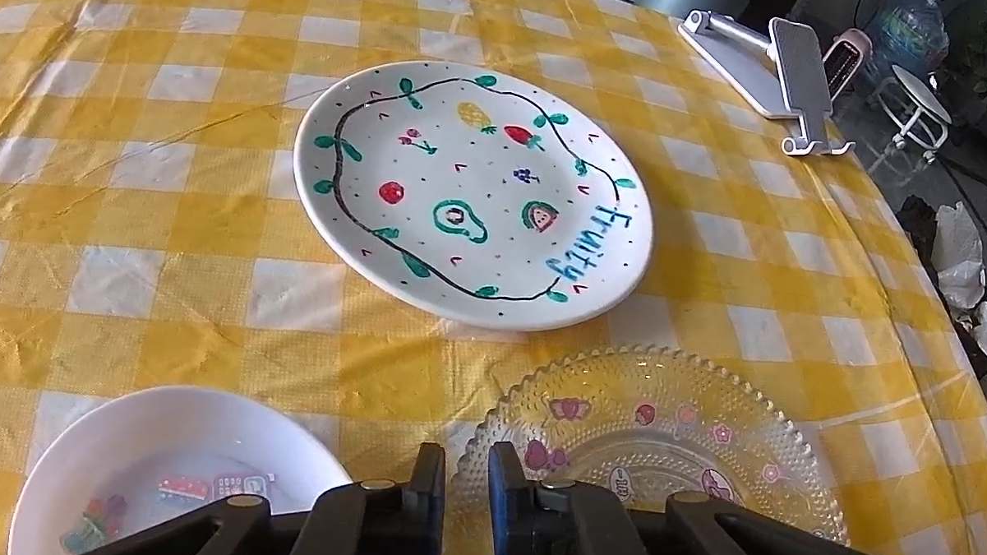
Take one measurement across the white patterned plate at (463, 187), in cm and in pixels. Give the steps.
Real size ~ 14.2 cm
Edges: (295, 148), (651, 243)
Size in pixels = sqrt((651 - 295)**2 + (243 - 148)**2) = 368 px
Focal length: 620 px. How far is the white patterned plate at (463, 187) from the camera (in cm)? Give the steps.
Depth = focal length * real size / size in pixels = 620 * 14.2 / 368 = 23.9 cm
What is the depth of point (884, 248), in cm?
32.8
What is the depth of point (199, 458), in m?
0.15
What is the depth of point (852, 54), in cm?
128.5
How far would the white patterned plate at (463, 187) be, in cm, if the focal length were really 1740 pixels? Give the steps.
Depth = focal length * real size / size in pixels = 1740 * 14.2 / 368 = 67.1 cm
